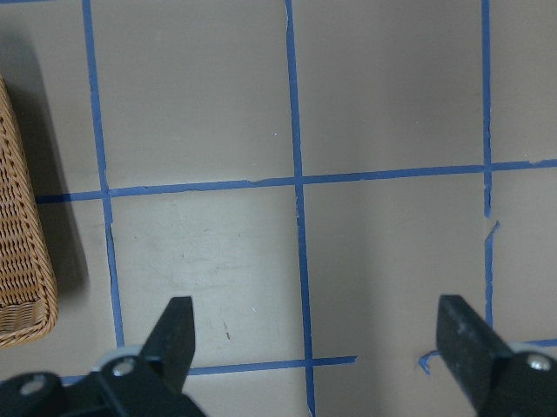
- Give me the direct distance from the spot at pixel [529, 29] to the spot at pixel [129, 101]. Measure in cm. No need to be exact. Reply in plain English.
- I get 49 centimetres.
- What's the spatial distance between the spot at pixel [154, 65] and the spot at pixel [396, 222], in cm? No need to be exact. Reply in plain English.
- It's about 35 centimetres.
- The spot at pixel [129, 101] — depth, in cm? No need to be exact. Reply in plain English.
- I'd estimate 49 centimetres.
